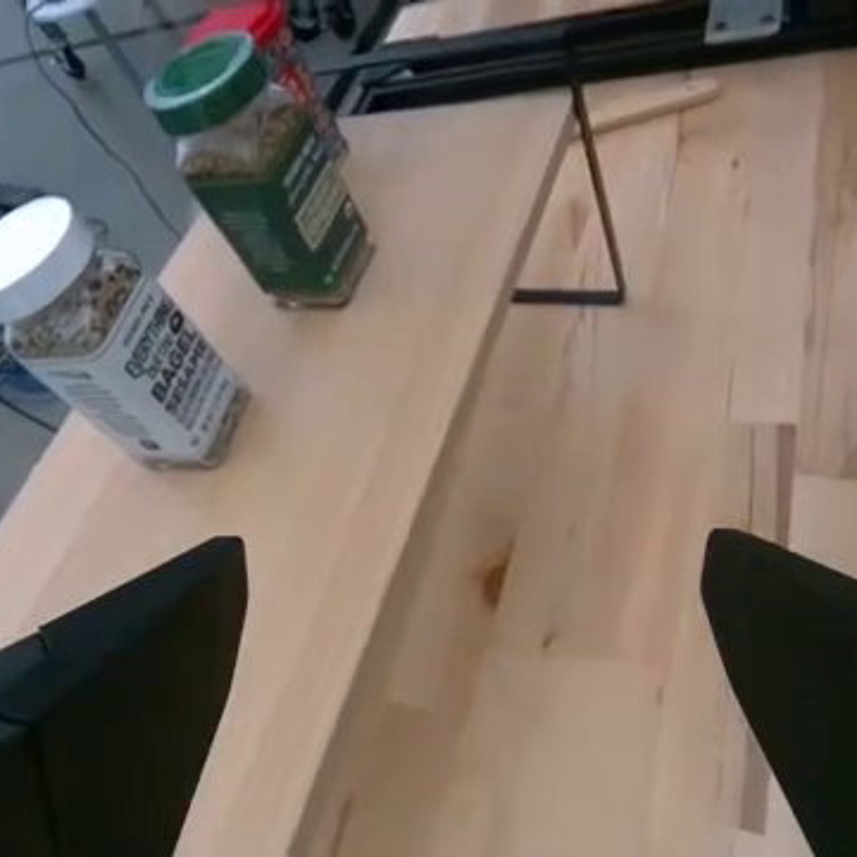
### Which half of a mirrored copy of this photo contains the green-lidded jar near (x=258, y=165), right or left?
right

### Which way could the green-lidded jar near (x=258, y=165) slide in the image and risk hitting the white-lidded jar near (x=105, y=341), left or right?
left

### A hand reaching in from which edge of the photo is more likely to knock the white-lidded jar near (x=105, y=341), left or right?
left

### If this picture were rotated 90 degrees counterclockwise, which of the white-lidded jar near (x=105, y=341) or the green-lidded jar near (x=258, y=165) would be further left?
the green-lidded jar

